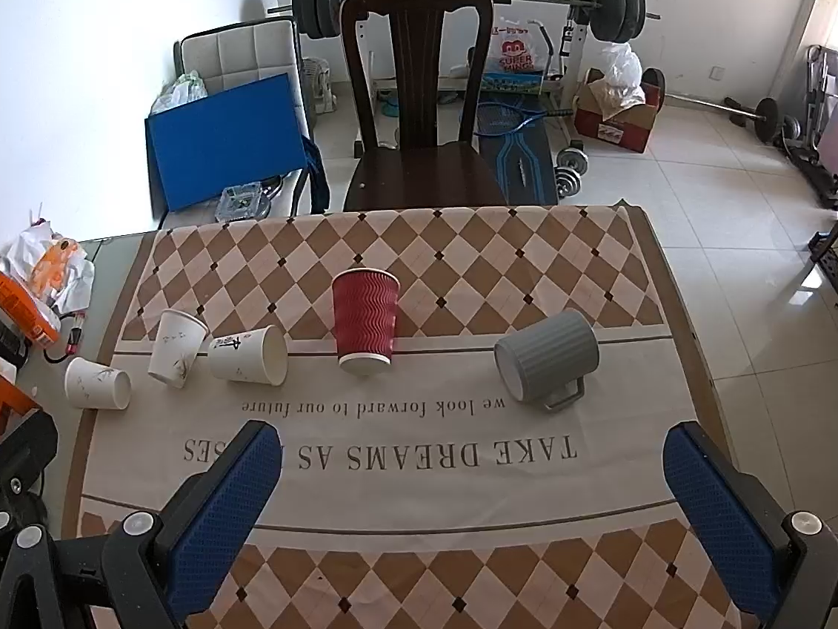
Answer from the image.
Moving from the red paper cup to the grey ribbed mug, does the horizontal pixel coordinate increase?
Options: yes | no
yes
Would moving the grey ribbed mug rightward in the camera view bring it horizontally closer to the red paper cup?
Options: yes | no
no
